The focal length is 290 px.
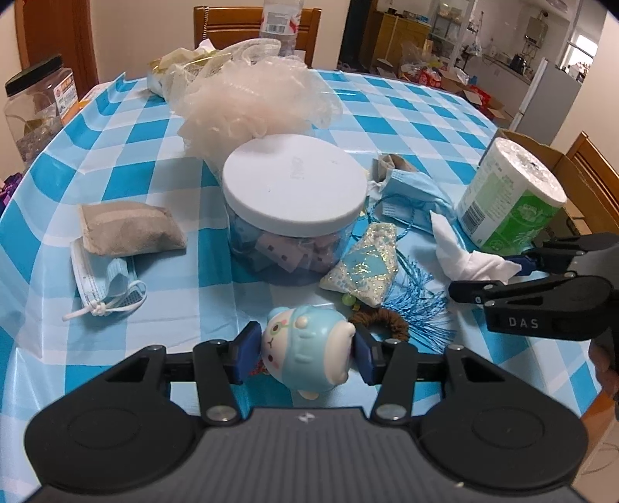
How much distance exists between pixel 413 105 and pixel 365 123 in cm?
18.7

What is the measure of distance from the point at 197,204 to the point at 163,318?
0.112 m

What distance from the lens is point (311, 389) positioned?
12.2cm

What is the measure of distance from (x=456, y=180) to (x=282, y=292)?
28.7cm

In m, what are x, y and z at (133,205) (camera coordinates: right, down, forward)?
(-0.137, -0.042, 0.195)

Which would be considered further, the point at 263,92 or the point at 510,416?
the point at 263,92

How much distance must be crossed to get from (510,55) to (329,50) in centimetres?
364.5

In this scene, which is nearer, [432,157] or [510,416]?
[510,416]

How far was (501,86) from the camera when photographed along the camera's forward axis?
9.815 ft

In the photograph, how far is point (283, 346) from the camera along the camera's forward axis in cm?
12.2

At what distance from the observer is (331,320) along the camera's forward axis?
0.127m

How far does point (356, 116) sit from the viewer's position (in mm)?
402

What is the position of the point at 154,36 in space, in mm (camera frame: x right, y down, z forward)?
(-999, -1454, 1261)

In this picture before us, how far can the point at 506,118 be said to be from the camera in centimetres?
282.1

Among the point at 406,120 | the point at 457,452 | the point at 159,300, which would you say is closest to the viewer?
the point at 457,452

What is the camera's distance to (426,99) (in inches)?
21.25

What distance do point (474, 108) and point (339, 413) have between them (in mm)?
822

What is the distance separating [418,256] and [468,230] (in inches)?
3.12

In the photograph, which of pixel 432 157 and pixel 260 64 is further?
pixel 432 157

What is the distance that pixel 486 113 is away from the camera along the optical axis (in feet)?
8.602

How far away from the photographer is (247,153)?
0.187m

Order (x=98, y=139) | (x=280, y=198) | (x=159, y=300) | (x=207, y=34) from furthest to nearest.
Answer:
(x=207, y=34) → (x=98, y=139) → (x=159, y=300) → (x=280, y=198)

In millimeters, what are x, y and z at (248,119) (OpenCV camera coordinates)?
(-43, -103, 192)
